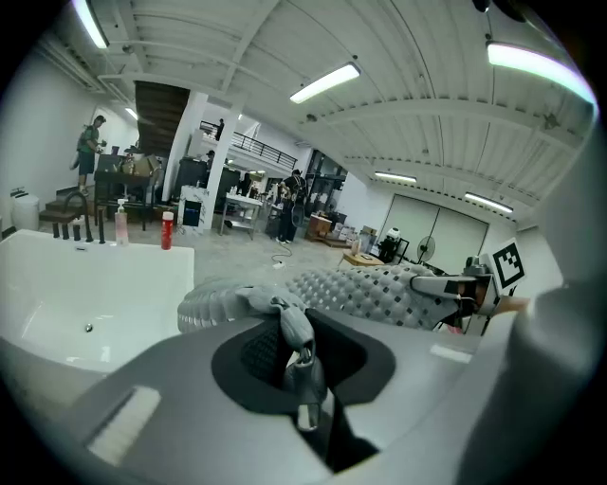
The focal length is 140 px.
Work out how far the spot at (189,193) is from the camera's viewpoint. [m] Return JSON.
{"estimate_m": 1.890}
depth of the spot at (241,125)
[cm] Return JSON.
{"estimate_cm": 640.7}
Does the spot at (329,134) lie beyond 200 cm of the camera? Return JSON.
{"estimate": true}
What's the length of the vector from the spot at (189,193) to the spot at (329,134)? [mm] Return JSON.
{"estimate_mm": 3399}
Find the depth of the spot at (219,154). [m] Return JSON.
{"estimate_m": 2.255}
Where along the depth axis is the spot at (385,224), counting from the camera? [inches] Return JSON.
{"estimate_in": 196.7}
